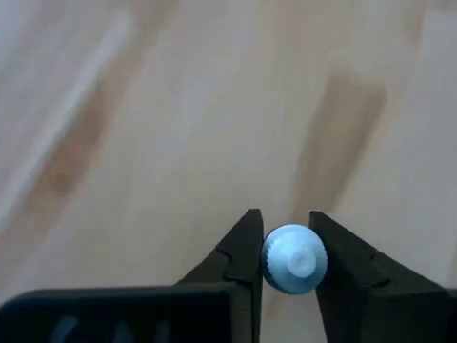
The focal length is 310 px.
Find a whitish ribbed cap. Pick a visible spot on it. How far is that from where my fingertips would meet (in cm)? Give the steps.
Where the fingertips would meet: at (293, 228), depth ~ 11.0 cm
Whitish ribbed cap: at (293, 257), depth ~ 7.1 cm
Forward = object depth - fingertip depth = 7.1 - 11.0 = -3.9 cm
Right of the fingertips ~ -0.3 cm
Down from the fingertips ~ 0.0 cm
Straight-line distance = sqrt(forward**2 + right**2 + down**2) = sqrt((-3.9)**2 + (-0.3)**2 + 0.0**2) = 3.9 cm
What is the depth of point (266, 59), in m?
0.15
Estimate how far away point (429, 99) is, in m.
0.16
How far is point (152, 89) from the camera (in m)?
0.14
